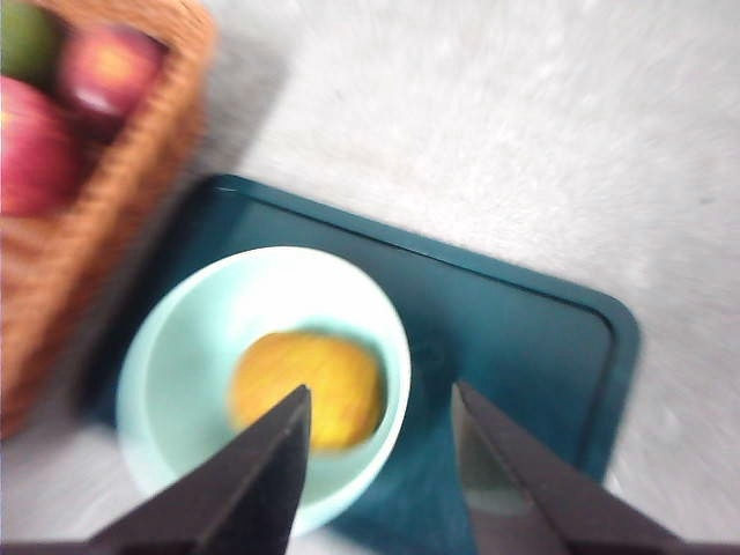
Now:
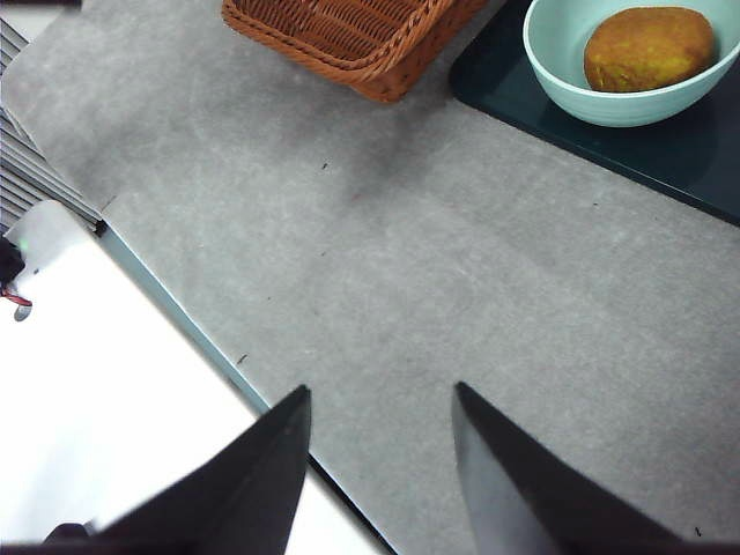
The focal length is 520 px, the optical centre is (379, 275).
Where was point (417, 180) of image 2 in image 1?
out of view
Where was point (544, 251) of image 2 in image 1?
out of view
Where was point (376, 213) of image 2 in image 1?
out of view
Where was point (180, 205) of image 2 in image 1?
out of view
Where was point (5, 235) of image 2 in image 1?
out of view
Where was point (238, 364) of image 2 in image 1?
out of view
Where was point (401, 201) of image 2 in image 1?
out of view
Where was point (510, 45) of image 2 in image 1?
hidden
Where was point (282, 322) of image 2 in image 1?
out of view
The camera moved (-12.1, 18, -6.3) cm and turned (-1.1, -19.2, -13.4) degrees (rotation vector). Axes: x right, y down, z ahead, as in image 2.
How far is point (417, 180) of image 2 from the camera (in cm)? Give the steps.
In image 1: out of view, so can't triangulate
Depth ≈ 36.9 cm
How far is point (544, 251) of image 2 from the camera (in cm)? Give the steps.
In image 1: out of view, so can't triangulate
Depth ≈ 31.7 cm
